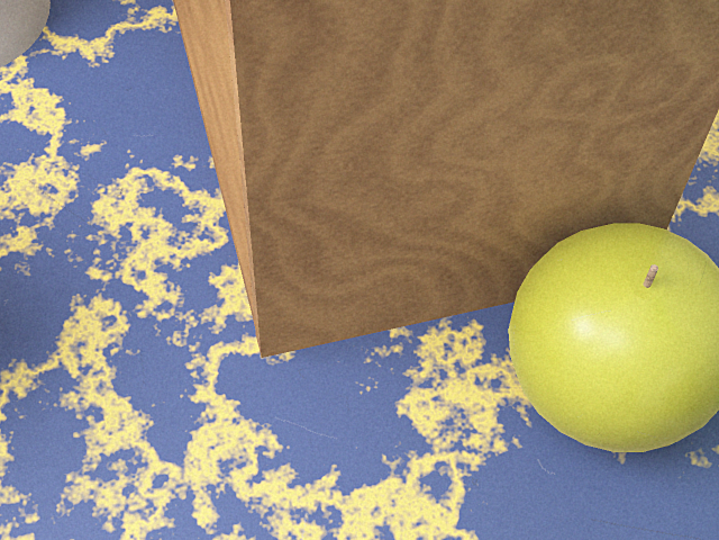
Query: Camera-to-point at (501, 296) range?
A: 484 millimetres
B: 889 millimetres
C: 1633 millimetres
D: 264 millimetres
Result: A: 484 millimetres
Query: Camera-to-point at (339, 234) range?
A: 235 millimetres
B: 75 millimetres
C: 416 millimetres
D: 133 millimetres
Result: C: 416 millimetres
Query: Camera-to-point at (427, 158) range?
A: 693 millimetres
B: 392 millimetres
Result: B: 392 millimetres
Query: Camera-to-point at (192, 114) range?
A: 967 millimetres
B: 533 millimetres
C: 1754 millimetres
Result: B: 533 millimetres
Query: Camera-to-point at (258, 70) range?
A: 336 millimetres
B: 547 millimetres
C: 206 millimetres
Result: A: 336 millimetres
